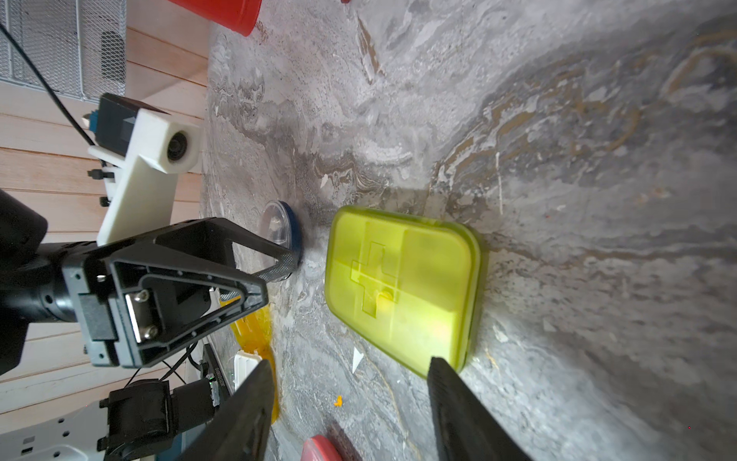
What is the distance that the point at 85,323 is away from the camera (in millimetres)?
141

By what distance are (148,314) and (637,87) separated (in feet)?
0.768

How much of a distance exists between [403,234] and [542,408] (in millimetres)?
87

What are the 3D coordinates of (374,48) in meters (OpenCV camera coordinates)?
(0.015, -0.114, 0.177)

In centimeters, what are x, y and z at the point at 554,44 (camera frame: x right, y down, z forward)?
(8.0, -6.8, 10.2)

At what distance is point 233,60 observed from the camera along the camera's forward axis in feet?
1.362

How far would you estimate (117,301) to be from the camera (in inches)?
5.49

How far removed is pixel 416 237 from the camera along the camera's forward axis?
0.405ft

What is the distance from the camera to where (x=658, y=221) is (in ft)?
0.270

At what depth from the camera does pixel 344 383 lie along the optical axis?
0.656 feet

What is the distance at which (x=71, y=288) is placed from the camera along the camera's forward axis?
0.136 m

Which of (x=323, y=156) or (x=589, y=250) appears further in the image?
(x=323, y=156)

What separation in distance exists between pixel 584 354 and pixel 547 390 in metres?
0.021

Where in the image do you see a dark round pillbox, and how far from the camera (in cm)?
(279, 228), 25.2 cm

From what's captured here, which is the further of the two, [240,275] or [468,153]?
[240,275]

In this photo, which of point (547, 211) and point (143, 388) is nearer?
point (547, 211)

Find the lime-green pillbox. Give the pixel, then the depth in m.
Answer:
(402,282), 0.130 m

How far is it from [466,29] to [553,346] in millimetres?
141

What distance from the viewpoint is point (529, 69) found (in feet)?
0.357
